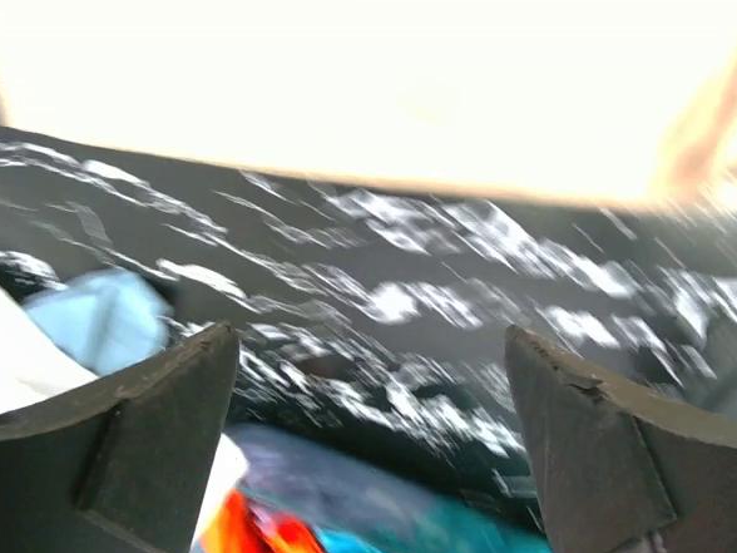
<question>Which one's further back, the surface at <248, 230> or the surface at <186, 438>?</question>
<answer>The surface at <248, 230></answer>
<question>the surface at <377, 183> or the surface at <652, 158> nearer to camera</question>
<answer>The surface at <652, 158></answer>
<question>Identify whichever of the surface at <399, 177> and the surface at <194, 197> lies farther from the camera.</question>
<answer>The surface at <194, 197></answer>
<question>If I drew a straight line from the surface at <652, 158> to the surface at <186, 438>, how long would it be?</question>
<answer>~214mm</answer>
